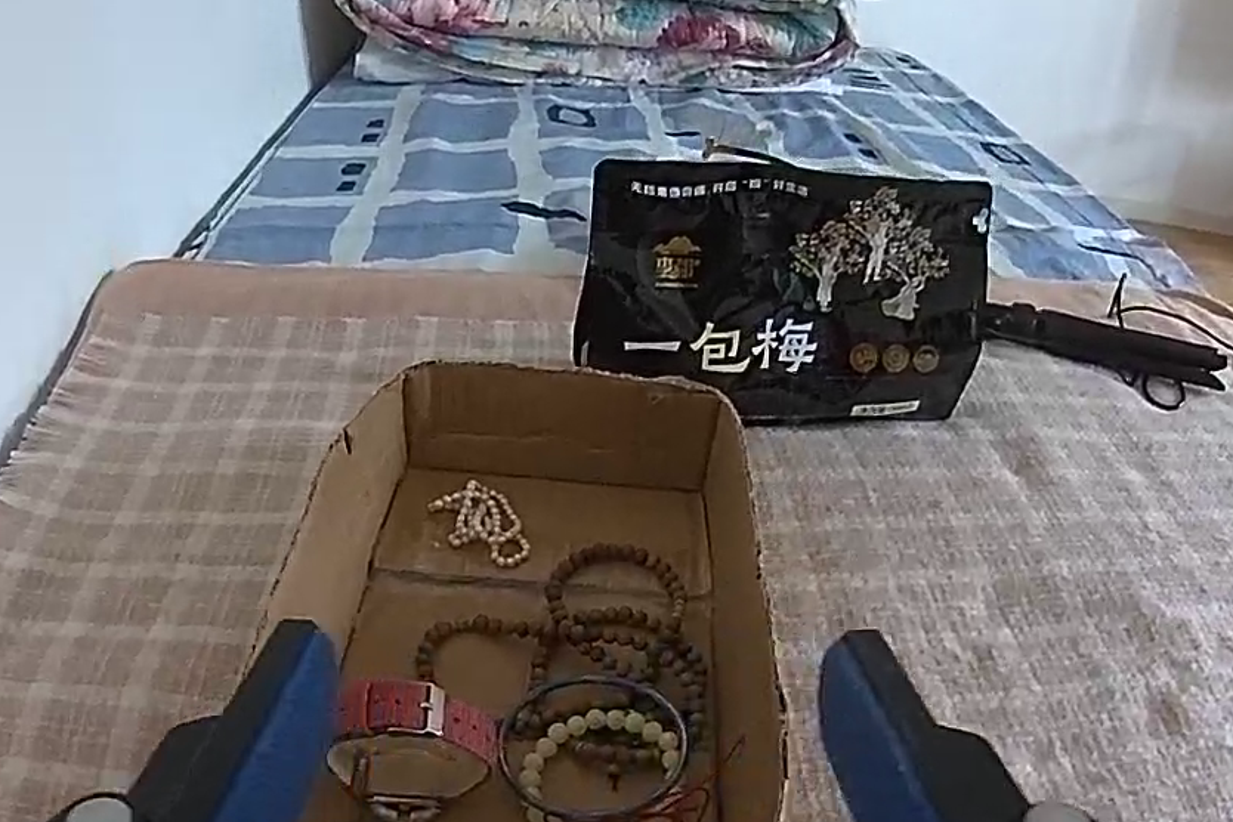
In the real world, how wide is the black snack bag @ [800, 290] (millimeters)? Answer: 144 mm.
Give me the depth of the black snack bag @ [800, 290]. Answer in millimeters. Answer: 491 mm.
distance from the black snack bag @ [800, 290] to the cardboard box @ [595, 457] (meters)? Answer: 0.149 m.
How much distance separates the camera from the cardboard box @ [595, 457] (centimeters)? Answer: 45.8 cm.
